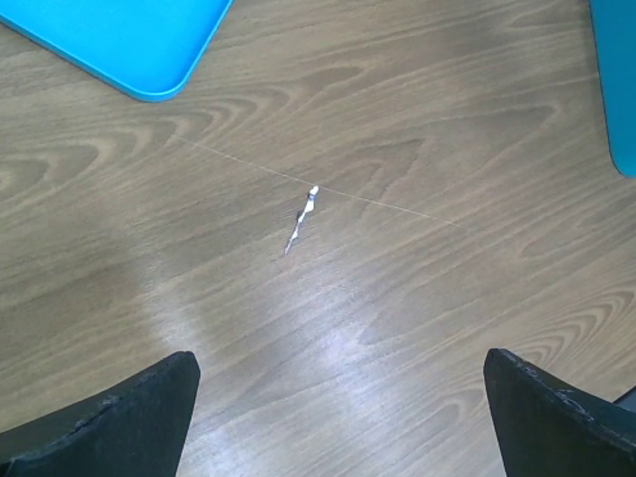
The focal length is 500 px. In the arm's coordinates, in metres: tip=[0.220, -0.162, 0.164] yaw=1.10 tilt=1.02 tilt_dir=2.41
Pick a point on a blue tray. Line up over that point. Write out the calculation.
Blue tray: at (141, 40)
Spot straight below the gripper: (239, 354)
Gap right in the image: about -0.057 m
Gap up in the image: about 0.175 m
Image right, in the arm's axes = (cos(yaw), sin(yaw)) = (cos(1.10), sin(1.10)) = (0.454, 0.891)
Image up, in the arm's axes = (-sin(yaw), cos(yaw)) = (-0.891, 0.454)
Move = gap right * image right + gap up * image up = -0.057 * (0.454, 0.891) + 0.175 * (-0.891, 0.454) = (-0.182, 0.029) m
Target = tip + move = (0.220, -0.162) + (-0.182, 0.029) = (0.038, -0.133) m
Distance to move = sqrt((-0.182)^2 + 0.029^2) = 0.184 m
Lined up before moving (within 0.02 m)? 0.184 >= 0.02, so no
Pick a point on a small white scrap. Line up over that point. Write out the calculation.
Small white scrap: at (312, 192)
Spot straight below the gripper: (239, 354)
Gap right in the image: about 0.044 m
Gap up in the image: about 0.100 m
Image right, in the arm's axes = (cos(yaw), sin(yaw)) = (cos(1.10), sin(1.10)) = (0.454, 0.891)
Image up, in the arm's axes = (-sin(yaw), cos(yaw)) = (-0.891, 0.454)
Move = gap right * image right + gap up * image up = 0.044 * (0.454, 0.891) + 0.100 * (-0.891, 0.454) = (-0.069, 0.085) m
Target = tip + move = (0.220, -0.162) + (-0.069, 0.085) = (0.151, -0.077) m
Distance to move = sqrt((-0.069)^2 + 0.085^2) = 0.109 m
Lined up before moving (within 0.02 m)? 0.109 >= 0.02, so no
